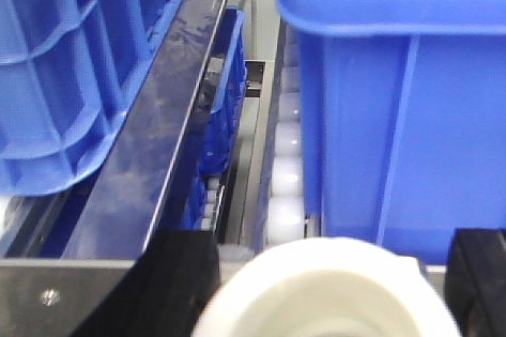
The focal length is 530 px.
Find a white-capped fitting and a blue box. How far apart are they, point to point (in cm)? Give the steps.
White-capped fitting: pixel (315, 295), depth: about 9.7 cm
Blue box: pixel (486, 27), depth: about 17.0 cm
Gap across the image: about 8.2 cm
Depth gap = 17.0 - 9.7 = 7.3 cm
Distance = sqrt(gap across the image^2 + depth gap^2) = sqrt(8.2^2 + 7.3^2) = 11.0 cm
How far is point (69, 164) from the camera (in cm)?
29.2
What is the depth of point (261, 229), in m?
0.30
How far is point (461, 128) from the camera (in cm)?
21.7
